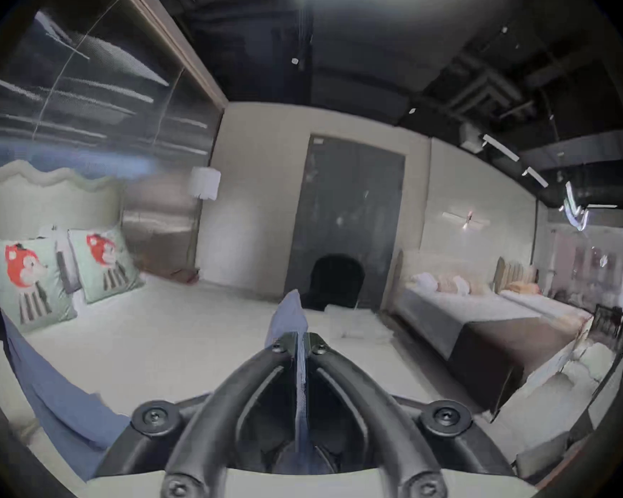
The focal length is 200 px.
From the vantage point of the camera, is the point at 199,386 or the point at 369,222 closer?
the point at 199,386

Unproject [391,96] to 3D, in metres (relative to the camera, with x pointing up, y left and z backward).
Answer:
(1.885, -1.009, -1.942)

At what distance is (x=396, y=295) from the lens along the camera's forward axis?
267.1 centimetres

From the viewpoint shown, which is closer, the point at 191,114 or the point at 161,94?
the point at 161,94

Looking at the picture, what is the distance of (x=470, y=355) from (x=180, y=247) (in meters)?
3.204

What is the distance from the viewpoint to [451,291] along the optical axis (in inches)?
87.21

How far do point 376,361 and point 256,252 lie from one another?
7.409 feet

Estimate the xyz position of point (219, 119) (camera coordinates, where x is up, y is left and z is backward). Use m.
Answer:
(1.958, 1.380, -2.468)

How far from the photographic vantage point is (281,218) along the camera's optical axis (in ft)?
8.789

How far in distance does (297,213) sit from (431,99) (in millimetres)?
2336

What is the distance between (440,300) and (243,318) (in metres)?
1.927

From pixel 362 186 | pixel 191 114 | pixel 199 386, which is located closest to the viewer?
pixel 199 386

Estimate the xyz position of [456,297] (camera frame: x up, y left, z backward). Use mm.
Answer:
(-595, -1792, -2065)

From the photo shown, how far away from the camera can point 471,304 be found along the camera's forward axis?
174.3 centimetres

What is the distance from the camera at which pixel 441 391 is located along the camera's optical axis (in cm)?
106.8

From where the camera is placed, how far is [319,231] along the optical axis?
2.734 m

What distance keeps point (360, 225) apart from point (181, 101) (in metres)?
2.734

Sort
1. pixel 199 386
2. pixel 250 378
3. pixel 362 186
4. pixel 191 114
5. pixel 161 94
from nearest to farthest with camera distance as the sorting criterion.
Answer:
pixel 250 378 → pixel 199 386 → pixel 161 94 → pixel 191 114 → pixel 362 186

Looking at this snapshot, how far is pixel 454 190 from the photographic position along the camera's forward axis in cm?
270.4

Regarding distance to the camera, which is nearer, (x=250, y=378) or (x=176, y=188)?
(x=250, y=378)

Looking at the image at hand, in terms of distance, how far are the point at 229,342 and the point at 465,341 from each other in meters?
1.660

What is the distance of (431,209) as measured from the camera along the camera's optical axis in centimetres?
273.4

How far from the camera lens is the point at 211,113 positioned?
86.20 inches
